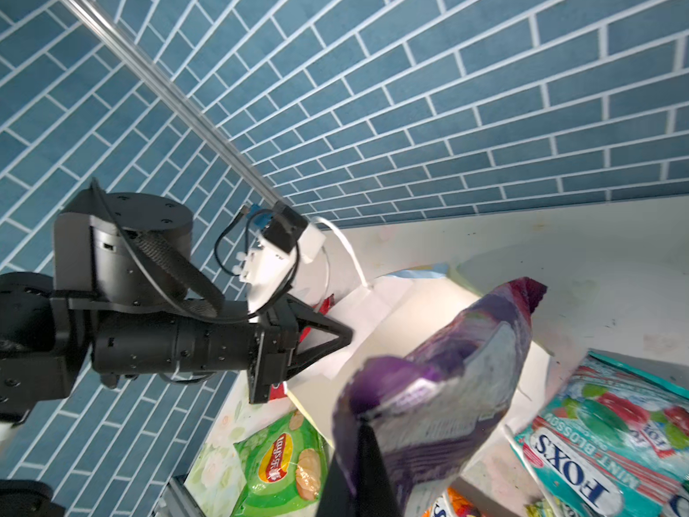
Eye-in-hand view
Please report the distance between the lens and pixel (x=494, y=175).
55.6 cm.

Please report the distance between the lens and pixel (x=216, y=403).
81.2 cm.

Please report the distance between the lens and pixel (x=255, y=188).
89.7 cm.

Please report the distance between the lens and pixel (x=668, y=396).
28.7 cm.

